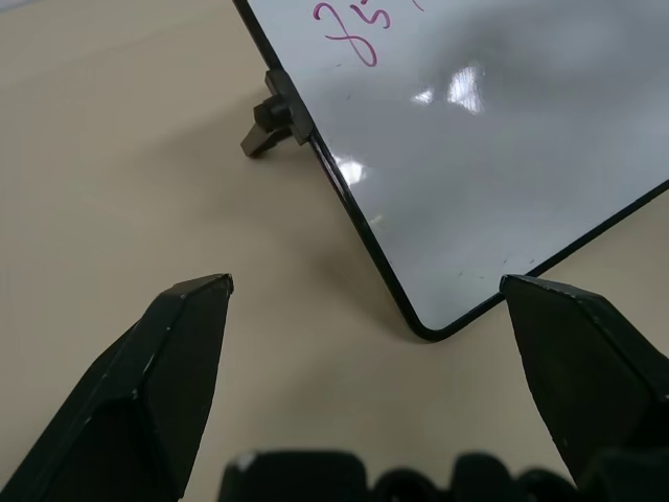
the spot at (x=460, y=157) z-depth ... 19 cm.
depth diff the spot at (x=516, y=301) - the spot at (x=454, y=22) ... -9 cm.
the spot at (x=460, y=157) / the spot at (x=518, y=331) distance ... 11 cm.
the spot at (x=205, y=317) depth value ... 8 cm.
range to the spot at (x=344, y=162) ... 18 cm.
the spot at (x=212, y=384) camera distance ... 9 cm.
